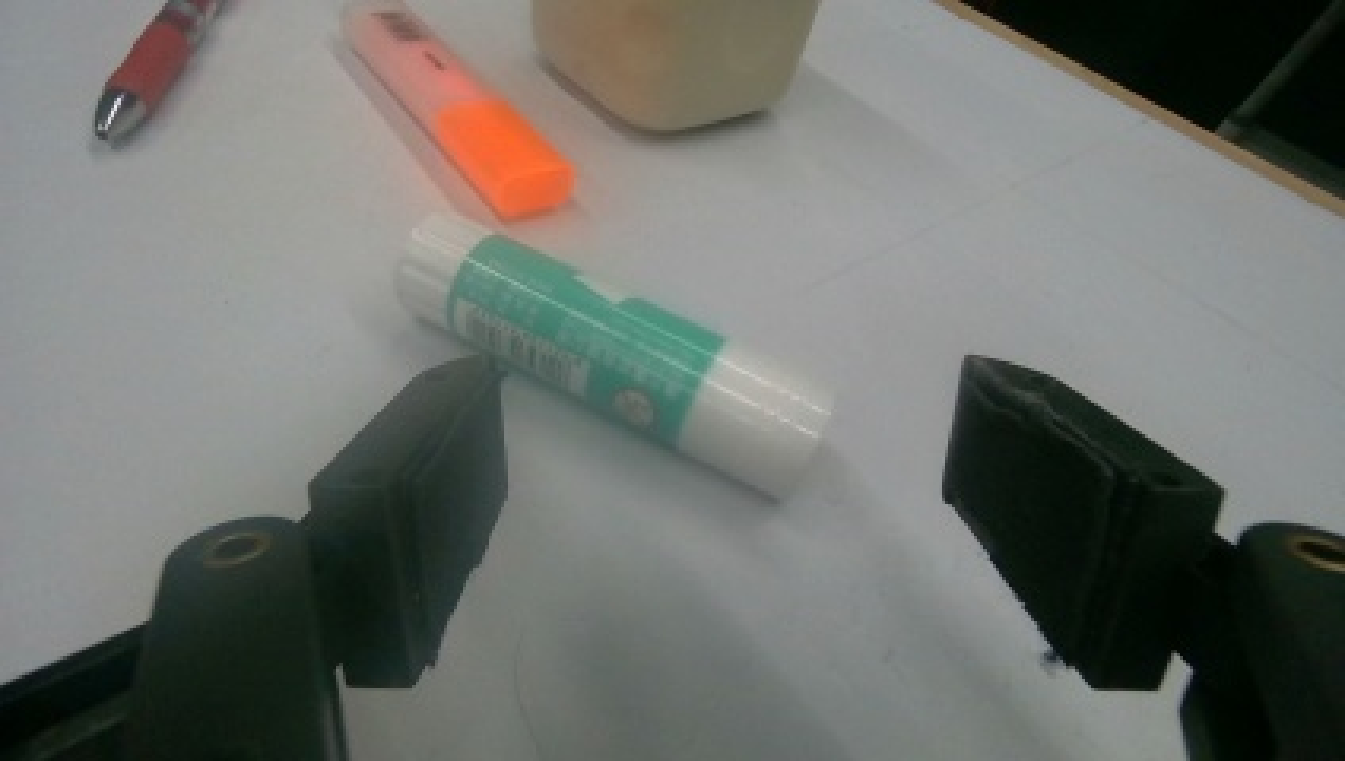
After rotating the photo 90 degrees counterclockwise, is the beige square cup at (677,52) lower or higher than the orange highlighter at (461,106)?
higher
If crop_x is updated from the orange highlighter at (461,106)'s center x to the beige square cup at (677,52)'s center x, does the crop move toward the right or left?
right
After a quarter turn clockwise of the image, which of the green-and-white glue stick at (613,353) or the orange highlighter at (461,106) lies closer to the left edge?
the green-and-white glue stick
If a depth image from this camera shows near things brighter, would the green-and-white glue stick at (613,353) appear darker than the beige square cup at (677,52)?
no
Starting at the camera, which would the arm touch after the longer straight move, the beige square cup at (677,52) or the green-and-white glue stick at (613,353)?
the beige square cup
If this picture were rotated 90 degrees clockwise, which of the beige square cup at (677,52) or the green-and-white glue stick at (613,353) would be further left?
the green-and-white glue stick
